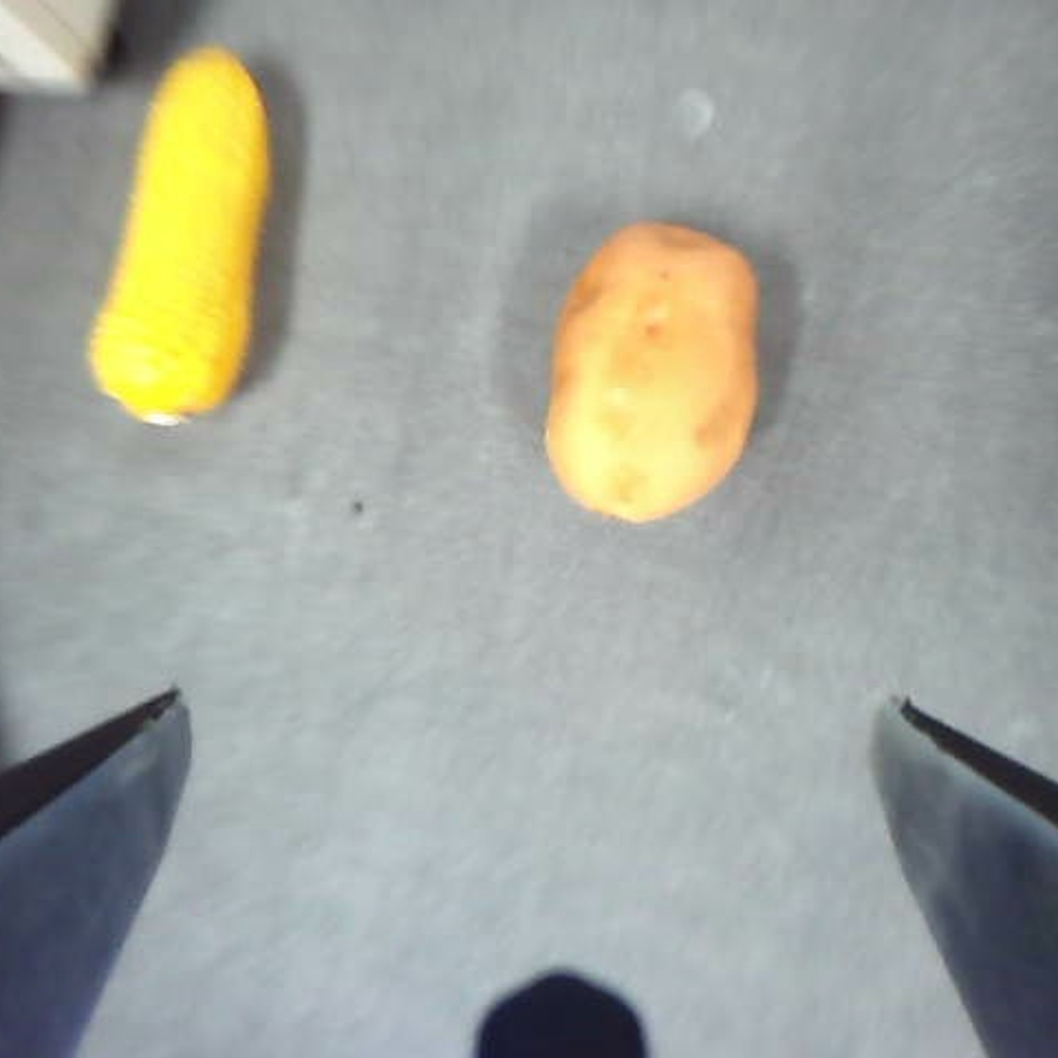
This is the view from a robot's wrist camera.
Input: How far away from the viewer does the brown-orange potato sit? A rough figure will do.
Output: 284 millimetres
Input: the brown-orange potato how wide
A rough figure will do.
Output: 62 millimetres
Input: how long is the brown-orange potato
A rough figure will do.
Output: 90 millimetres
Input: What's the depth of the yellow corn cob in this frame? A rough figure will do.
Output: 329 millimetres
